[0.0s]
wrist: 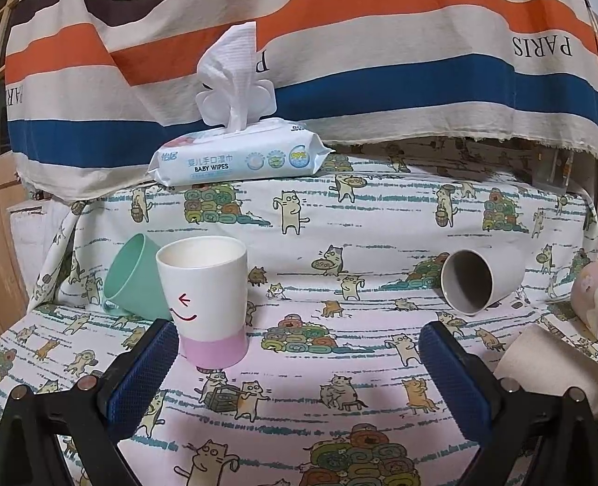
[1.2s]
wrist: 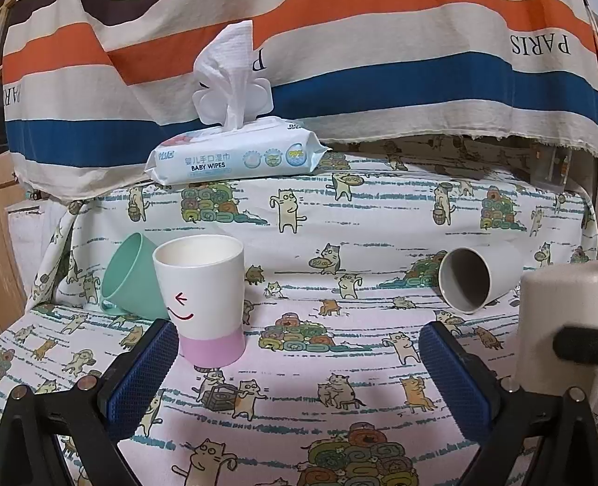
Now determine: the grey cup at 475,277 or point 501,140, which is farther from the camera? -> Point 501,140.
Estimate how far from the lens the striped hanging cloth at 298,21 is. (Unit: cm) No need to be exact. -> 31 cm.
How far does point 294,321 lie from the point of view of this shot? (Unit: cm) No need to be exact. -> 31 cm.
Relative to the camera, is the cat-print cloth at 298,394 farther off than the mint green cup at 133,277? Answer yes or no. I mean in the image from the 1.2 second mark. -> No.
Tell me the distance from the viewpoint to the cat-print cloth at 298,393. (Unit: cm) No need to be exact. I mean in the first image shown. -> 21 cm.
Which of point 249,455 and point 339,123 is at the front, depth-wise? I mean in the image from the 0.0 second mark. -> Point 249,455.
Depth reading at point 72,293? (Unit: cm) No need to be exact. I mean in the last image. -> 32 cm.
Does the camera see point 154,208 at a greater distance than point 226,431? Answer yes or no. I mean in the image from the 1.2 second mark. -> Yes.
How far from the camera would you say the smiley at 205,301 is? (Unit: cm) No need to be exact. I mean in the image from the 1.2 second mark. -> 21 cm.
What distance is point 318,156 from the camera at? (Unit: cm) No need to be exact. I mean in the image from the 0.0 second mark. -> 32 cm.
